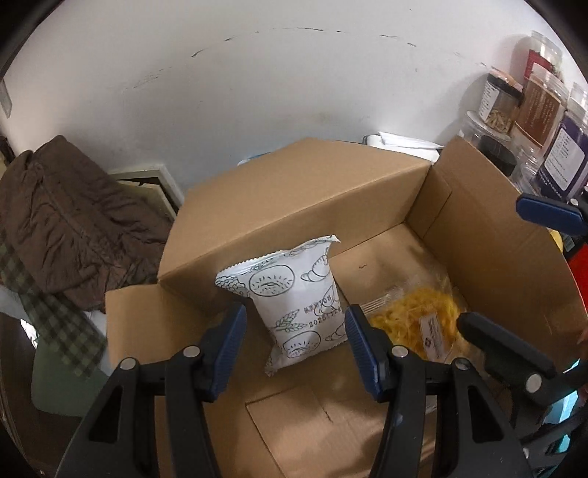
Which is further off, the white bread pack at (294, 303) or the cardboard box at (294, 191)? cardboard box
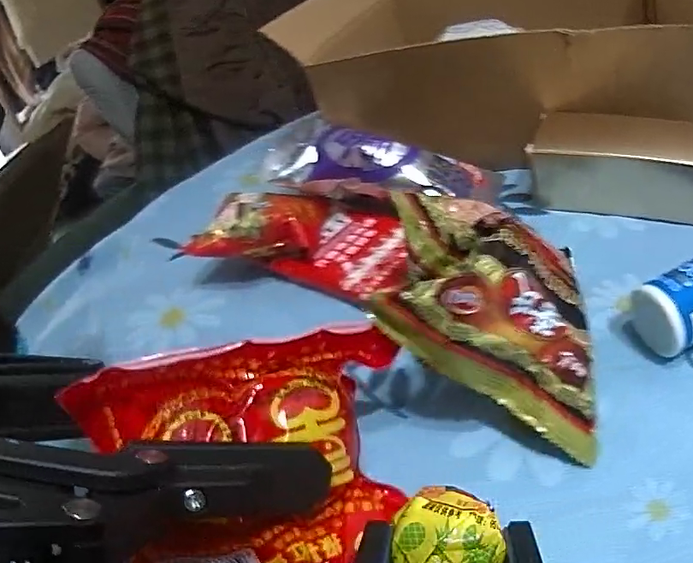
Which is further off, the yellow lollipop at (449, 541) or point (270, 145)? point (270, 145)
